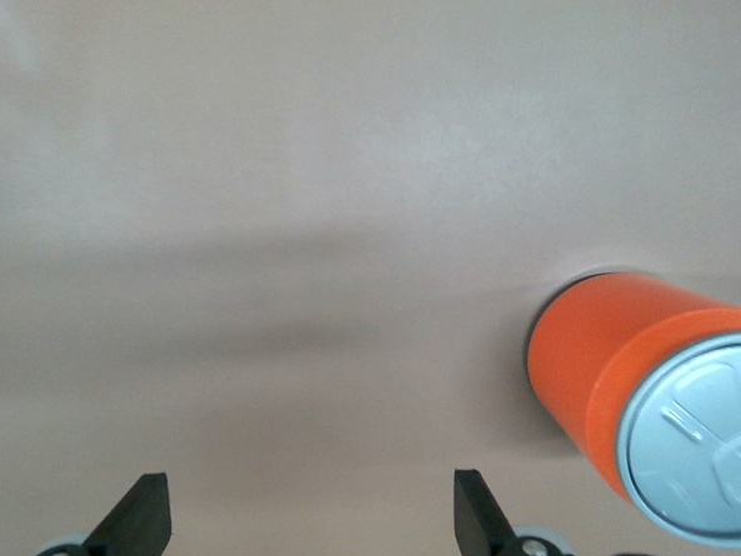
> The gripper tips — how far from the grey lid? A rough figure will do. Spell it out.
Thirty centimetres
